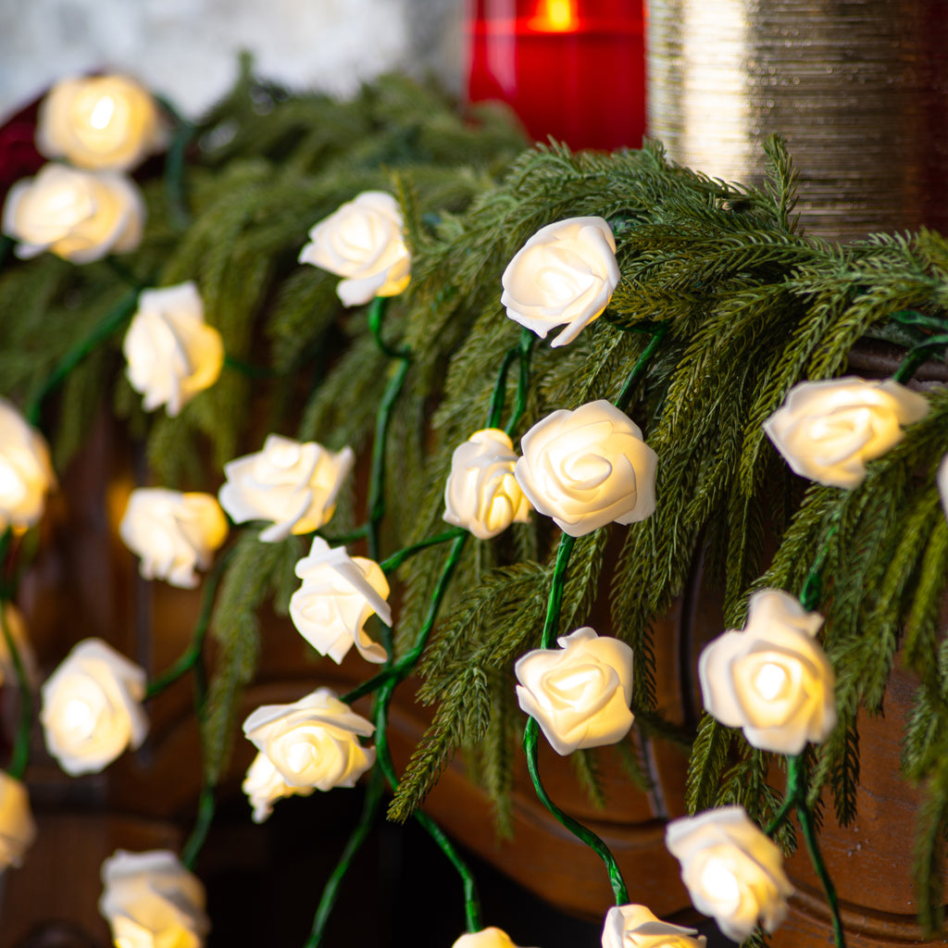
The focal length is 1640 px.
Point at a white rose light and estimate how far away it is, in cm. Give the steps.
Pixel: (772, 677)
Edge pixels: (758, 592), (785, 753)
Size in pixels = √((785 - 758)² + (753 - 592)²) = 163 px
Real size ≈ 4.9 cm
Distance from the camera = focal length · real size / size in pixels = 1640 · 4.9 / 163 = 49.3 cm
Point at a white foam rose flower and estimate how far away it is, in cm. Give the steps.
Pixel: (841, 426)
Edge pixels: (776, 446), (927, 401)
Size in pixels = √((927 - 776)² + (446 - 401)²) = 158 px
Real size ≈ 4.9 cm
Distance from the camera = focal length · real size / size in pixels = 1640 · 4.9 / 158 = 50.9 cm
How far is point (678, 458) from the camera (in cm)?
57.7
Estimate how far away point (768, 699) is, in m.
0.493
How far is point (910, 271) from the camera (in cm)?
54.4
